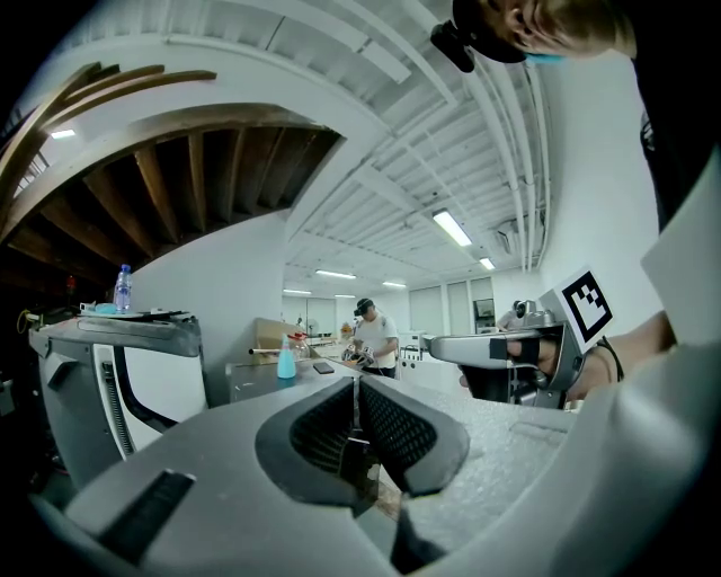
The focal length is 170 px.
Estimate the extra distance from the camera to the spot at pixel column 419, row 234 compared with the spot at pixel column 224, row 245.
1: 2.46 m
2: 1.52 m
2: 1.52 m

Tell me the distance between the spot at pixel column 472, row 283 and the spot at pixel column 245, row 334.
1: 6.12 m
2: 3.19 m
1: 6.12 m

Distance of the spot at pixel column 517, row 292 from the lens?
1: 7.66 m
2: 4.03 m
2: 4.03 m

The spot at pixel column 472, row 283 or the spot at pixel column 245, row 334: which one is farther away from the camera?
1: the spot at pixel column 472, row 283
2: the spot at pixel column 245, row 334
1: the spot at pixel column 472, row 283

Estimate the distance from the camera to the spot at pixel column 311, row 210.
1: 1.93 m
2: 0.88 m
1: 1.93 m

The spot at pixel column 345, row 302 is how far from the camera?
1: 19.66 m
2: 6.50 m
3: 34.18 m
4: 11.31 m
2: 6.50 m

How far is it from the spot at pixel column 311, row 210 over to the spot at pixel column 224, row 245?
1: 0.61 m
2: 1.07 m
2: 1.07 m

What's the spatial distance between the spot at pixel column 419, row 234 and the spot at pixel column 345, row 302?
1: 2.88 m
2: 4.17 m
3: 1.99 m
2: 4.17 m

